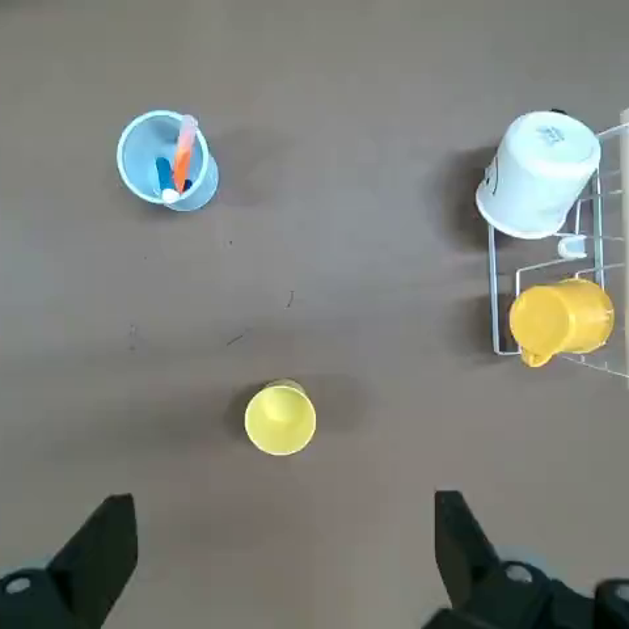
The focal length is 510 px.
After a quarter turn to the left, which edge would the white mug at (547,157) be closer to, the top or bottom?
Answer:
Top
If this photo were printed on thin paper and viewed from the printed side, on which side would the white mug at (547,157) be: left or right?
Answer:
Right
Seen from the camera, to align the gripper with the yellow IKEA cup at (568,315), should I move the gripper left or right?
Answer:
Right
